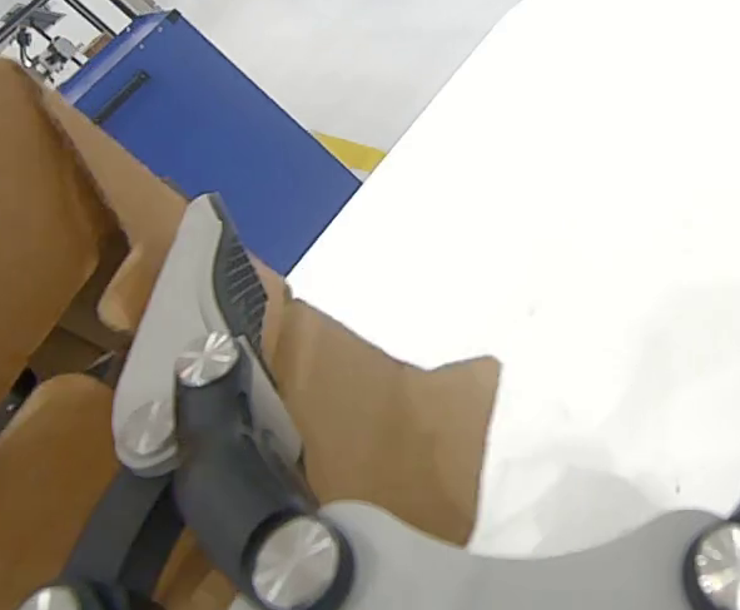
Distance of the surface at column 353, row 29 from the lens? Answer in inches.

Approximately 119.8 in

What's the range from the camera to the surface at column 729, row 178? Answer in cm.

Approximately 33.5 cm

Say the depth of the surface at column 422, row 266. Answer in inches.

Approximately 19.3 in

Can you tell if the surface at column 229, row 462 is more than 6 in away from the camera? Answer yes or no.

No

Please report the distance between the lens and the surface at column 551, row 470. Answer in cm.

Approximately 32.9 cm

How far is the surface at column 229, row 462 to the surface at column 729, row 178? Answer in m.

Approximately 0.359 m

